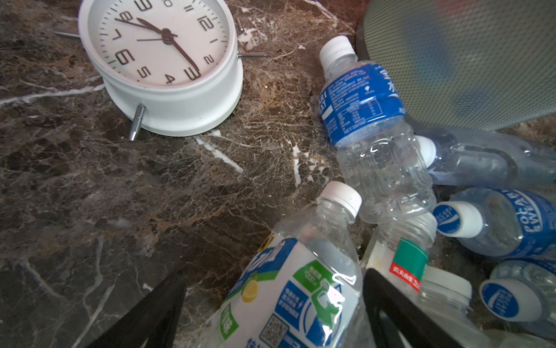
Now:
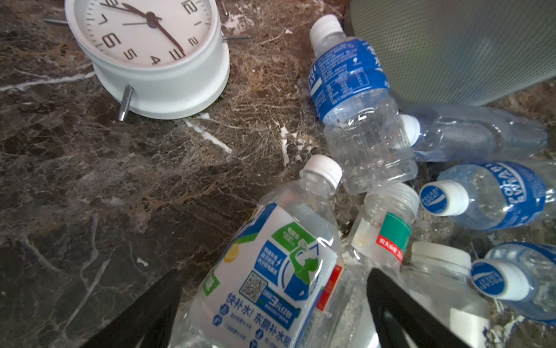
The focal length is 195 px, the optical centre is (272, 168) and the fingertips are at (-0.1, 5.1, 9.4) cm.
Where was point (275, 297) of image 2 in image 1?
[297, 343]
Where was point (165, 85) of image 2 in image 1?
[178, 104]
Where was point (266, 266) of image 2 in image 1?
[288, 309]
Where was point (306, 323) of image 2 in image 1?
out of view
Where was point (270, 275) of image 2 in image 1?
[291, 319]
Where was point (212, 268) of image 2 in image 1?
[227, 304]
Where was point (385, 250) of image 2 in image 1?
[400, 279]
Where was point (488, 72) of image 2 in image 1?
[501, 98]
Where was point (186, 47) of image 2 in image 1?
[201, 65]
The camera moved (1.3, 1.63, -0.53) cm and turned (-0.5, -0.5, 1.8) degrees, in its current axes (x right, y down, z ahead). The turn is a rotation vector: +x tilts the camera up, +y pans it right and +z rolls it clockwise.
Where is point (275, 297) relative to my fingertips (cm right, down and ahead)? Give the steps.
Same point in image 1: (297, 343)
Lens distortion: small
Without the rotation = (297, 343) rotated by (0.5, 0.5, -1.8) degrees = (304, 339)
Shift in y = 339 − 297 = 42 px
Pixels from centre = 339 − 168 = 171 px
Depth = (focal length × move down − pixels from centre × move ahead) / shift = (195 × 1.63 − 171 × (-0.53)) / 42 = (317.85 − (-90.63)) / 42 = 408.48 / 42 = 9.7 cm
Right of the camera ≈ 0.2 cm
Down from the camera ≈ 6.1 cm
From the fingertips = (right, down, depth) − fingertips = (0.2, 6.1, 9.7) − (-0.1, 5.1, 9.4) = (0.3, 1.0, 0.3) cm
Would the fingertips close on that exact spot? maybe
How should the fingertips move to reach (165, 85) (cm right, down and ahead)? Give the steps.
Same point in image 1: (178, 104)
Lens distortion: small
Without the rotation = (178, 104) rotated by (0.5, 0.5, -1.8) degrees = (178, 105)
Shift in y = 105 − 85 = 20 px
Pixels from centre = 105 − 168 = -63 px
Depth = (focal length × move down − pixels from centre × move ahead) / shift = (195 × 1.63 − (-63) × (-0.53)) / 20 = (317.85 − 33.39) / 20 = 284.46 / 20 = 14.2 cm
Right of the camera ≈ -7.8 cm
Down from the camera ≈ -5.6 cm
From the fingertips = (right, down, depth) − fingertips = (-7.8, -5.6, 14.2) − (-0.1, 5.1, 9.4) = (-7.7, -10.7, 4.8) cm
Would the fingertips close on that exact spot? no
